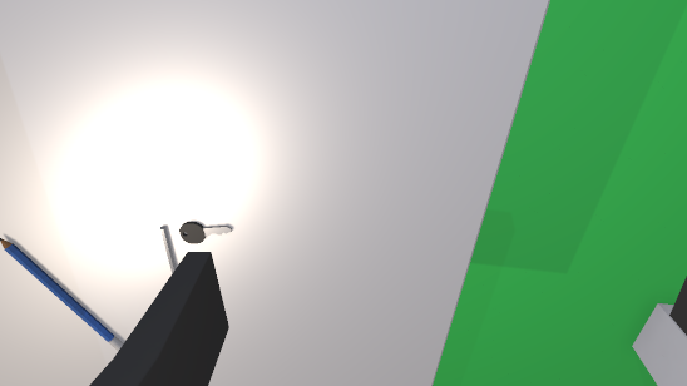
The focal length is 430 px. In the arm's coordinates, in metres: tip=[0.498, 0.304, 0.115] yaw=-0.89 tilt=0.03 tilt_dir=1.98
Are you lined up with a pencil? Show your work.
Pencil: at (60, 293)
Where the gripper would land: (404, 67)
Error right in the image ≈ -0.296 m
Error up in the image ≈ -0.192 m
Image right, in the arm's axes = (cos(yaw), sin(yaw)) = (cos(-0.89), sin(-0.89)) = (0.629, -0.777)
Image up, in the arm's axes = (-sin(yaw), cos(yaw)) = (0.777, 0.629)
Move = error right × image right + error up × image up = -0.296 × (0.629, -0.777) + (-0.192) × (0.777, 0.629) = (-0.335, 0.109) m
Target = tip + move = (0.498, 0.304) + (-0.335, 0.109) = (0.163, 0.413) m
Length of the move = √((-0.335)² + 0.109²) = 0.352 m
Lined up (within 0.02 m)? 0.352 ≥ 0.02, so no
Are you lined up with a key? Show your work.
Key: at (201, 232)
Where the gripper would land: (404, 67)
Error right in the image ≈ -0.163 m
Error up in the image ≈ -0.131 m
Image right, in the arm's axes = (cos(yaw), sin(yaw)) = (cos(-0.89), sin(-0.89)) = (0.629, -0.777)
Image up, in the arm's axes = (-sin(yaw), cos(yaw)) = (0.777, 0.629)
Move = error right × image right + error up × image up = -0.163 × (0.629, -0.777) + (-0.131) × (0.777, 0.629) = (-0.204, 0.044) m
Target = tip + move = (0.498, 0.304) + (-0.204, 0.044) = (0.294, 0.348) m
Length of the move = √((-0.204)² + 0.044²) = 0.209 m
Lined up (within 0.02 m)? 0.209 ≥ 0.02, so no
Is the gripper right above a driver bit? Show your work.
Driver bit: at (168, 248)
Where the gripper would land: (404, 67)
Error right in the image ≈ -0.192 m
Error up in the image ≈ -0.146 m
Image right, in the arm's axes = (cos(yaw), sin(yaw)) = (cos(-0.89), sin(-0.89)) = (0.629, -0.777)
Image up, in the arm's axes = (-sin(yaw), cos(yaw)) = (0.777, 0.629)
Move = error right × image right + error up × image up = -0.192 × (0.629, -0.777) + (-0.146) × (0.777, 0.629) = (-0.234, 0.057) m
Target = tip + move = (0.498, 0.304) + (-0.234, 0.057) = (0.264, 0.361) m
Length of the move = √((-0.234)² + 0.057²) = 0.241 m
Lined up (within 0.02 m)? 0.241 ≥ 0.02, so no
